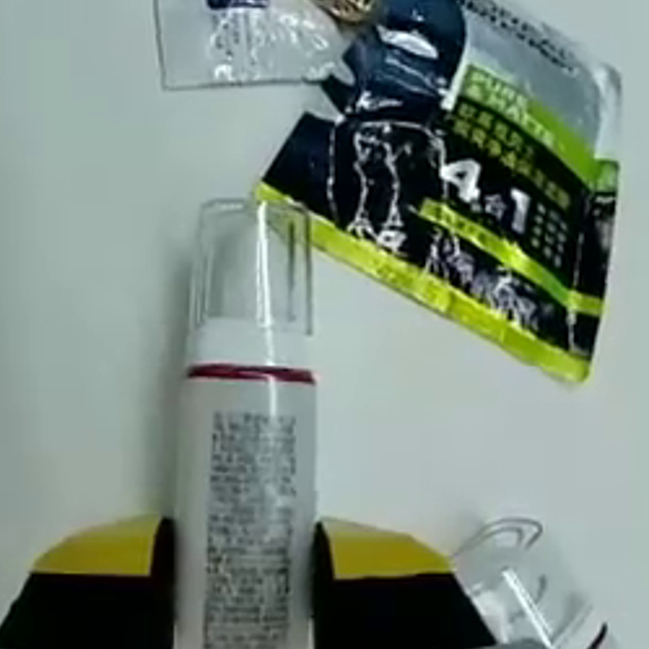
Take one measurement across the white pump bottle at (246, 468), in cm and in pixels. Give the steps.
True size ≈ 2.9 cm
Opposite edges: (175, 468), (315, 468)
Size in the image = 315 − 175 = 140 px
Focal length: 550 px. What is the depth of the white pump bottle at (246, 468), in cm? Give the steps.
Distance from the camera = focal length × true size / size in the image = 550 × 2.9 / 140 = 11.4 cm
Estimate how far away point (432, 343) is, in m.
0.15
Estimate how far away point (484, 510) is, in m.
0.13
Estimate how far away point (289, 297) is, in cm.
12.4
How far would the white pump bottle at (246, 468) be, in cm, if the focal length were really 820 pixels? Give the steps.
Distance from the camera = focal length × true size / size in the image = 820 × 2.9 / 140 = 17.0 cm
